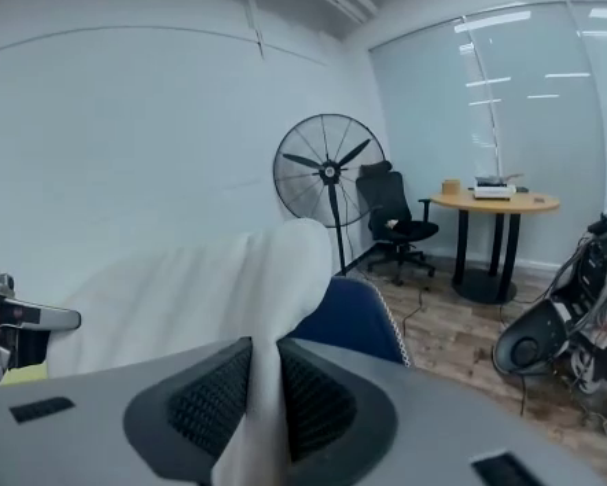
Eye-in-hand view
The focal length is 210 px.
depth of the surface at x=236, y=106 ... 4.0 feet
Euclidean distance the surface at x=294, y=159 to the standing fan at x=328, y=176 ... 0.9 feet
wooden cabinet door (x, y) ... wooden cabinet door not found
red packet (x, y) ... no red packet in view
